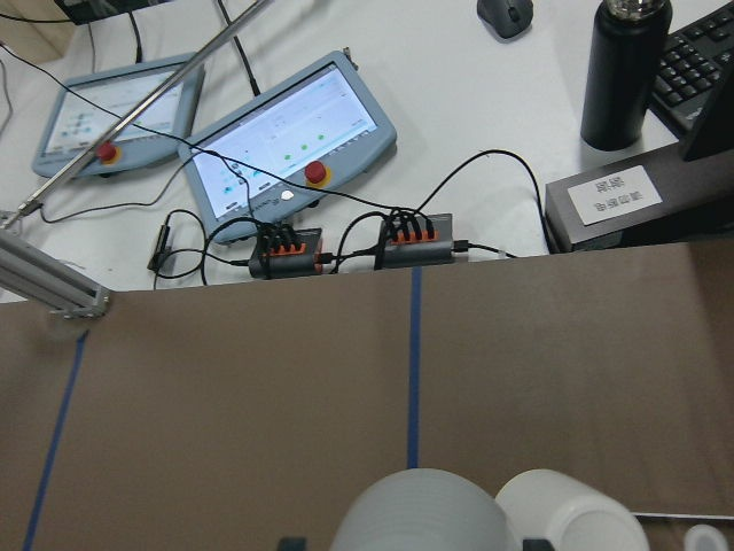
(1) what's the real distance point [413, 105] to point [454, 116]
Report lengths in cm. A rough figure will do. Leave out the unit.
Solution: 7
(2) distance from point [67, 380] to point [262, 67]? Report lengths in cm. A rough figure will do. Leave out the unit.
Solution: 58
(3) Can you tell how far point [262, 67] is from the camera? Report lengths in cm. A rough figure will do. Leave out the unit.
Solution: 90
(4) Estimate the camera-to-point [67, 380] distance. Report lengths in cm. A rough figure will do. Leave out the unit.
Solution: 61
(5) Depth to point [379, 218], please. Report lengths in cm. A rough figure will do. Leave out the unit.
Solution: 70
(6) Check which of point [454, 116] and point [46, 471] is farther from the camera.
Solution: point [454, 116]
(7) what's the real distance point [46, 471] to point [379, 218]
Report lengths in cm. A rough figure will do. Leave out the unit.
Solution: 48
